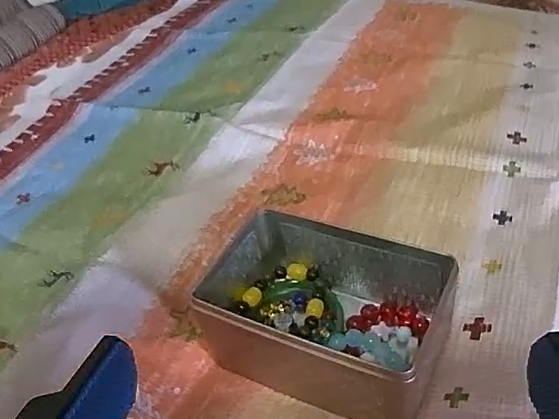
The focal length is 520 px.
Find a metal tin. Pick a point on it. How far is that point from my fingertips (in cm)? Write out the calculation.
Where the fingertips would meet: at (344, 349), depth ≈ 12.9 cm
Metal tin: at (372, 268), depth ≈ 34.8 cm
Forward = object depth − fingertip depth = 34.8 − 12.9 = 21.9 cm
Right of the fingertips ≈ 2.0 cm
Down from the fingertips ≈ 0.5 cm
Total distance = √(forward² + right² + down²) = √(21.9² + 2.0² + 0.5²) = 22.0 cm
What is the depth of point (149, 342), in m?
0.343
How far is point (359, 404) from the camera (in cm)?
28.1
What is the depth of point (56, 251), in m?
0.414
